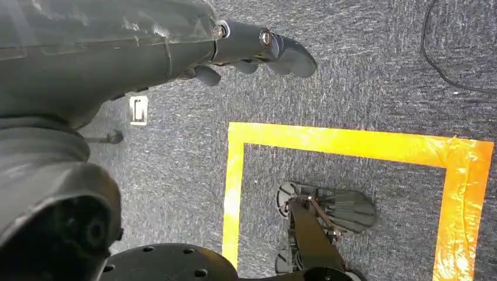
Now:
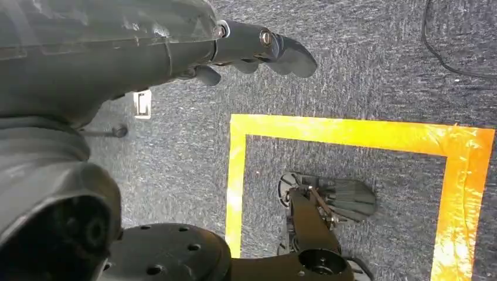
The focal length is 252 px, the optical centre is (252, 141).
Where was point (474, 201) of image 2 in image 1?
[474, 214]
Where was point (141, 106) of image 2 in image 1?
[137, 113]
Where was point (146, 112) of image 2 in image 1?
[142, 119]
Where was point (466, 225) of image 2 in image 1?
[466, 237]
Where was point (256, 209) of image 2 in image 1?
[254, 218]
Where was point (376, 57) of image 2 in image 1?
[376, 68]
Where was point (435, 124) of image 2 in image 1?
[435, 136]
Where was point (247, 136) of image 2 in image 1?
[245, 144]
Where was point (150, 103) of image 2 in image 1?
[147, 110]
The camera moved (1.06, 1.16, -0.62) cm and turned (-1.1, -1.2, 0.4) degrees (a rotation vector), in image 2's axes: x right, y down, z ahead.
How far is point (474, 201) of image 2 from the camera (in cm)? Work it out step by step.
In image 1: (474, 214)
Lens distortion: small
With the camera's turn undone = (474, 214) rotated by (1.1, 1.2, -0.4) degrees = (483, 209)
Disparity in x = 483 - 474 = 9 px, too small to triangulate
Estimated depth ≈ 47.7 cm
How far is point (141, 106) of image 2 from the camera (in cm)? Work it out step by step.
In image 1: (137, 113)
Lens distortion: small
With the camera's turn undone = (137, 113) rotated by (1.1, 1.2, -0.4) degrees = (143, 109)
Disparity in y = 109 - 106 = 3 px, too small to triangulate
Estimated depth ≈ 105.6 cm
